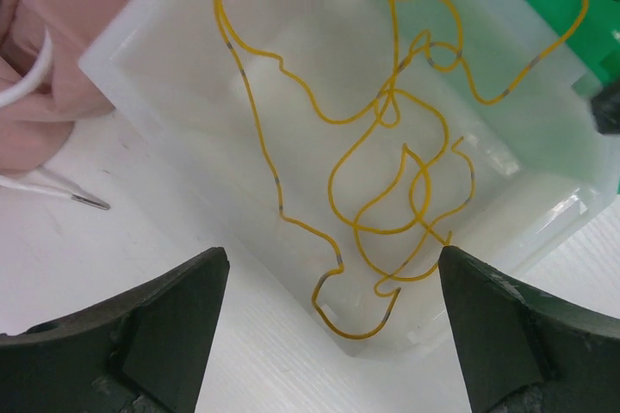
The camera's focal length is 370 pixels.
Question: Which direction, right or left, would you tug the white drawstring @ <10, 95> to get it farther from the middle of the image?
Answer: left

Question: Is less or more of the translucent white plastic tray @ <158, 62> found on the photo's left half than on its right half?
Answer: more

